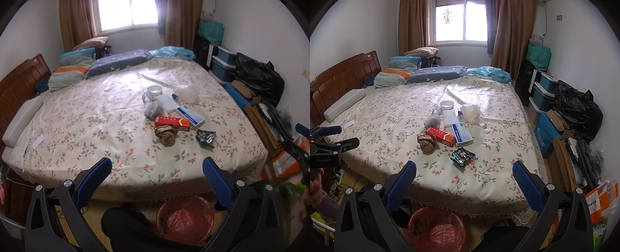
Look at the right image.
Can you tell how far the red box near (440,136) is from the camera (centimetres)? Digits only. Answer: 49.3
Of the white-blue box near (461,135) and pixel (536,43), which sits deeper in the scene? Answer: pixel (536,43)
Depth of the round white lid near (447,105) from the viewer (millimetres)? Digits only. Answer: 736
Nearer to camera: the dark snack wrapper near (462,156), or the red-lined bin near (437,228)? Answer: dark snack wrapper
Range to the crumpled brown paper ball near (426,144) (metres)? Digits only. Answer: 0.438
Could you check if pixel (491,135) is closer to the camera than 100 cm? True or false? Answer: true
